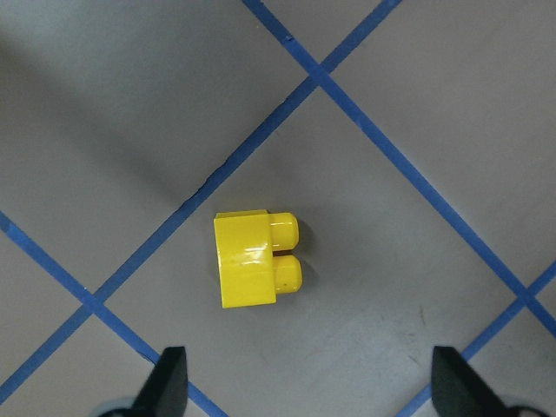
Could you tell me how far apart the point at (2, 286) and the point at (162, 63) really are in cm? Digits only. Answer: 20.4
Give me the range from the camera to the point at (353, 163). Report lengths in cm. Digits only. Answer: 30.4
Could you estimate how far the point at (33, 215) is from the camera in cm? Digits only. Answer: 29.6
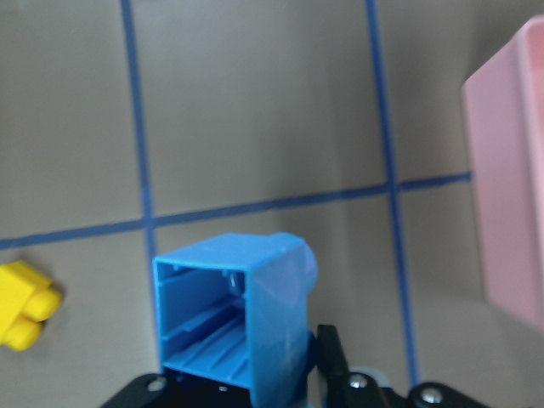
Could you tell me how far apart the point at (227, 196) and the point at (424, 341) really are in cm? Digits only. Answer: 24.2
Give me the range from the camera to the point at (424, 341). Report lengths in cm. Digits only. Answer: 39.1
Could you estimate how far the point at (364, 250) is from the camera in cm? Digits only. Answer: 39.1
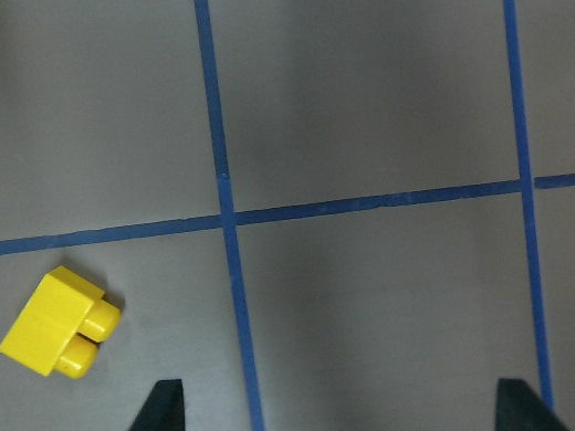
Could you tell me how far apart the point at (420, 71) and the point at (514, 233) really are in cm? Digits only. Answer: 15.2
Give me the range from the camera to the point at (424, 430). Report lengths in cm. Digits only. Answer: 41.9
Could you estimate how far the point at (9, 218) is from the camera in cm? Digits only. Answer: 38.1
